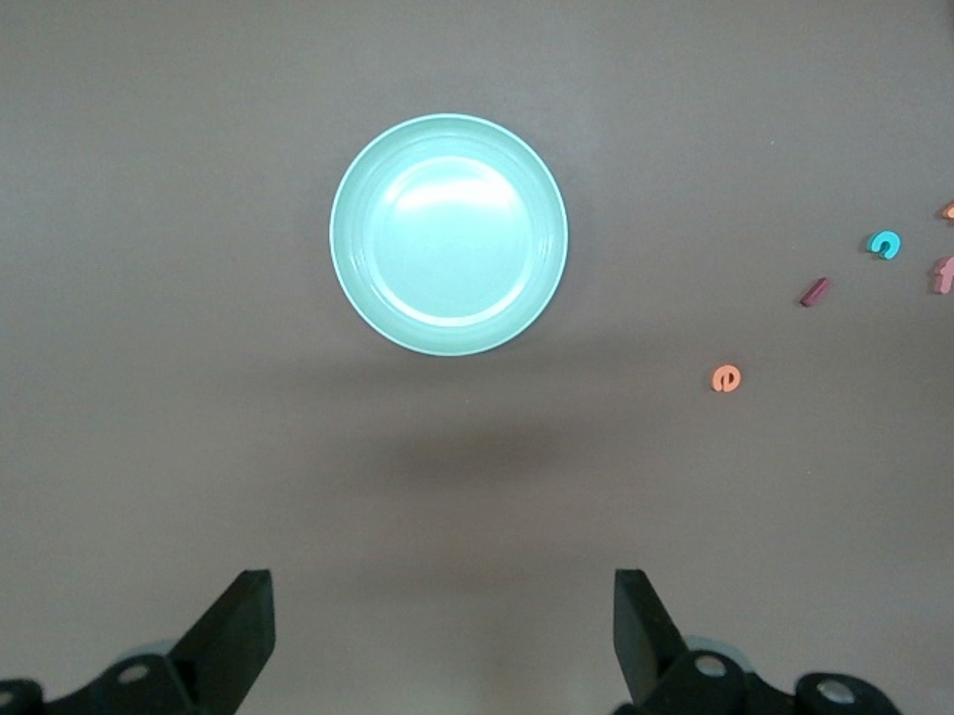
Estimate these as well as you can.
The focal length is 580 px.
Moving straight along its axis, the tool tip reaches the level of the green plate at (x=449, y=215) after 13.6 inches.
